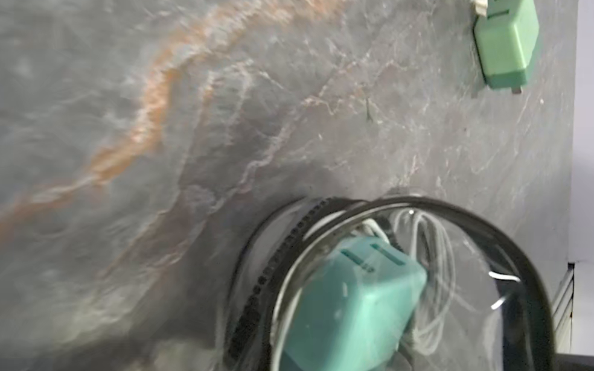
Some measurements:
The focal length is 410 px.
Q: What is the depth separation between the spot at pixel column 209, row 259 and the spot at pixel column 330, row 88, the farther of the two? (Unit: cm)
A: Approximately 4.0 centimeters.
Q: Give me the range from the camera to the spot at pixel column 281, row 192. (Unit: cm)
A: 13.8 centimeters or so.
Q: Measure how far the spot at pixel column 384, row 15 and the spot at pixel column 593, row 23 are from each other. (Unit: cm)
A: Roughly 50.2 centimeters.
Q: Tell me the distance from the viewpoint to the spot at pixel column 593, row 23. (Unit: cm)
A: I'd say 53.6 centimeters.
